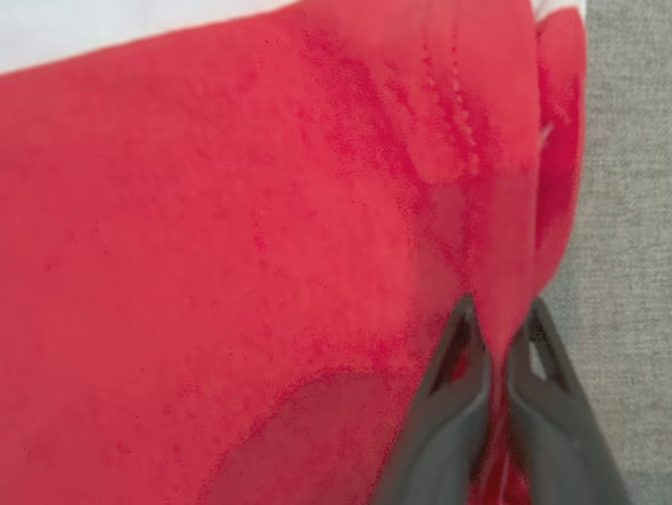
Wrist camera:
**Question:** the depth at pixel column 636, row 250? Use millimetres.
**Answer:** 119 mm

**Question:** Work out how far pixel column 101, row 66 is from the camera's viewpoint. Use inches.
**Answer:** 5.4 in

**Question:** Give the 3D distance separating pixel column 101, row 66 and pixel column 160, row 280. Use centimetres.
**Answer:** 4.7 cm

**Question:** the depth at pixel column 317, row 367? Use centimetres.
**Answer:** 11.9 cm

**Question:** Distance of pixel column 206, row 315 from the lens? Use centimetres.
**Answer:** 12.9 cm

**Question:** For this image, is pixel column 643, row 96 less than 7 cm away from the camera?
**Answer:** No

